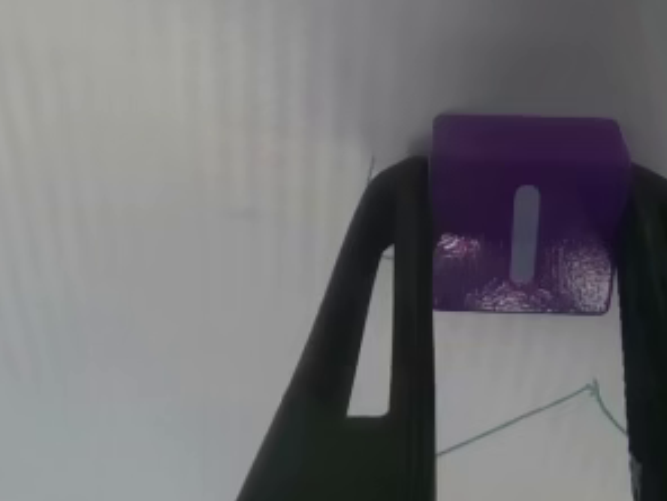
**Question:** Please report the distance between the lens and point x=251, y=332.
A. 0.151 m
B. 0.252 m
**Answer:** A. 0.151 m

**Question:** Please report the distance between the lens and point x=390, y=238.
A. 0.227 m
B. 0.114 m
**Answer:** B. 0.114 m

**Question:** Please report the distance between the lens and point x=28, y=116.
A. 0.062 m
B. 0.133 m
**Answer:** B. 0.133 m

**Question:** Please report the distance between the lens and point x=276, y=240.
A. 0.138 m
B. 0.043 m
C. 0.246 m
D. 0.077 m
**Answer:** A. 0.138 m

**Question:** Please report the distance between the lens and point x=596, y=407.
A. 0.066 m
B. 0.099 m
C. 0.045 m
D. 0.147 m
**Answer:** D. 0.147 m

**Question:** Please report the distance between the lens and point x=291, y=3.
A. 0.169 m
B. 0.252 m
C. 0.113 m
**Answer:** C. 0.113 m

